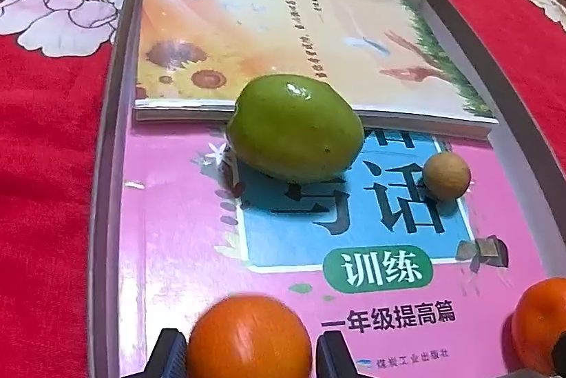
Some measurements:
### Interpolating halfway from the small brown fruit seen at column 446, row 174 toward the green fruit seen at column 295, row 126, is the new point to the right or left of where you started?
left

### Say the grey tray seen at column 98, row 202 is blown leftward. Does it drift toward the edge or the middle of the image?
the edge

### Which way, right or left in the camera view, would the green fruit seen at column 295, row 126 need to slide to close the horizontal gap with the small brown fruit seen at column 446, row 174?
right

